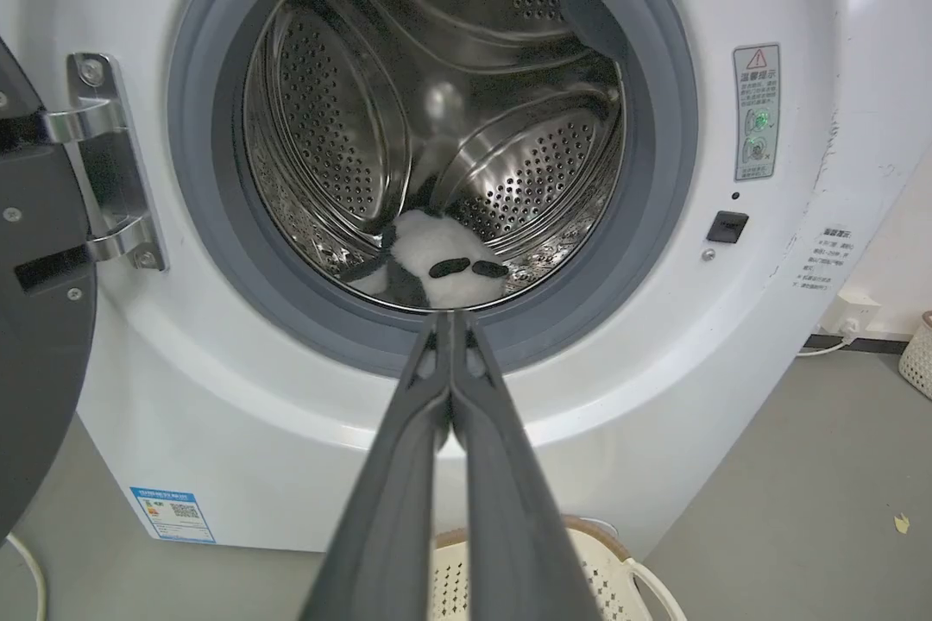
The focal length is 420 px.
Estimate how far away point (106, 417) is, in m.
0.373
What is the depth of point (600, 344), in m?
0.351
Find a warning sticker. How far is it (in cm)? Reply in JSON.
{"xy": [753, 59], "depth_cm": 23.5}
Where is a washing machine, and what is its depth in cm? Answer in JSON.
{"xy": [178, 149], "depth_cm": 26.4}
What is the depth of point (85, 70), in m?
0.237
